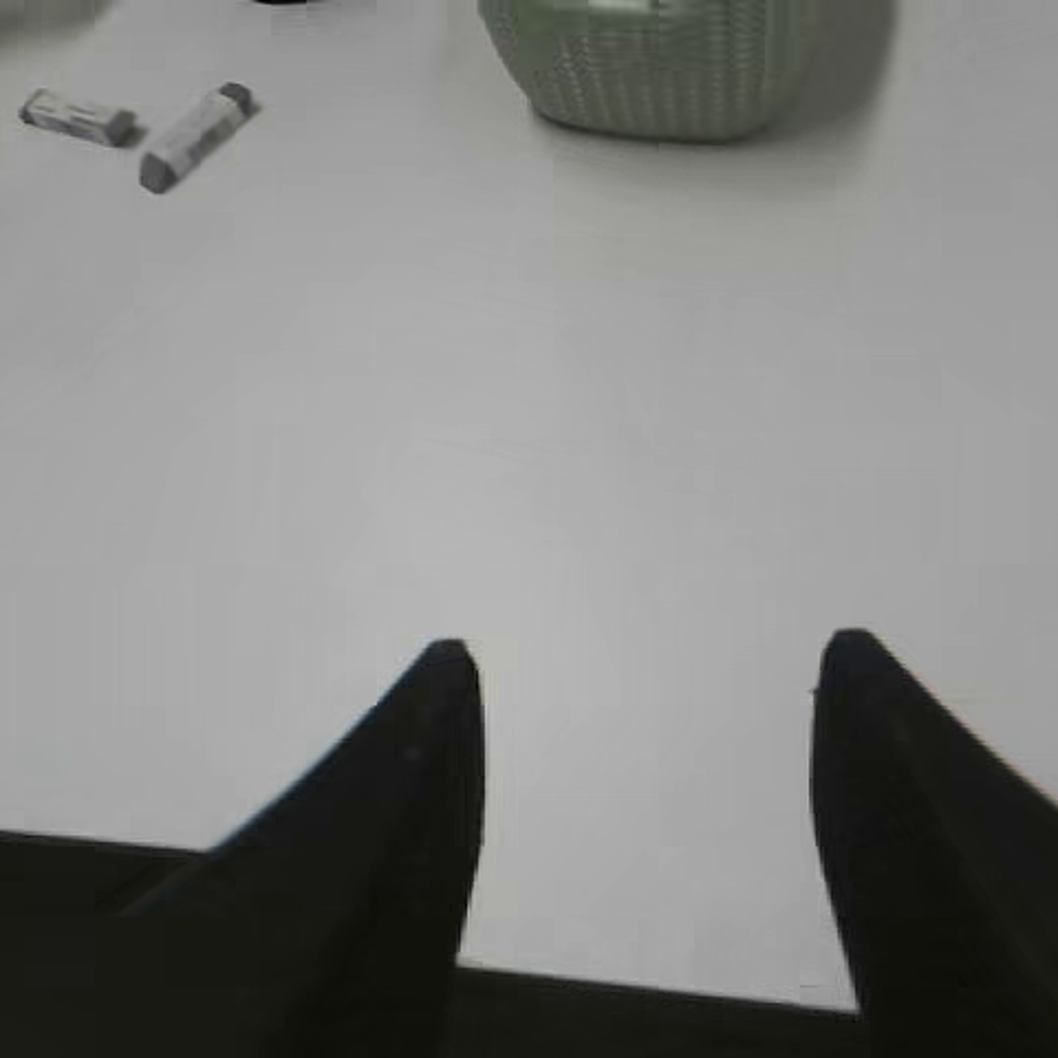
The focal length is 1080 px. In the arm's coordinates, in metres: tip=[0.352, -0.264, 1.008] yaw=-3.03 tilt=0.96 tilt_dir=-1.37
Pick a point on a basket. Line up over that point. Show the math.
Basket: pixel (655, 67)
Spot straight below the gripper: (731, 963)
Gap right in the image ≈ -0.014 m
Gap up in the image ≈ 0.323 m
Image right, in the arm's axes = (cos(yaw), sin(yaw)) = (cos(-3.03), sin(-3.03)) = (-0.994, -0.111)
Image up, in the arm's axes = (-sin(yaw), cos(yaw)) = (0.111, -0.994)
Move = gap right × image right + gap up × image up = -0.014 × (-0.994, -0.111) + 0.323 × (0.111, -0.994) = (0.050, -0.320) m
Target = tip + move = (0.352, -0.264) + (0.050, -0.320) = (0.402, -0.584) m
Length of the move = √(0.050² + (-0.320)²) = 0.324 m
Lined up before moving (within 0.02 m)? 0.324 ≥ 0.02, so no
